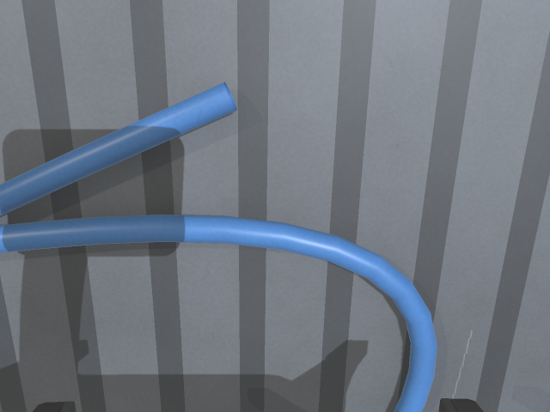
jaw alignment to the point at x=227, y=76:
left by 0.7 centimetres, up by 6.2 centimetres
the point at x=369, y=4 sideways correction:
right by 2.5 centimetres
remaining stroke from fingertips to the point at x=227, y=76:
3.4 centimetres
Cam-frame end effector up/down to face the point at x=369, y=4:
up
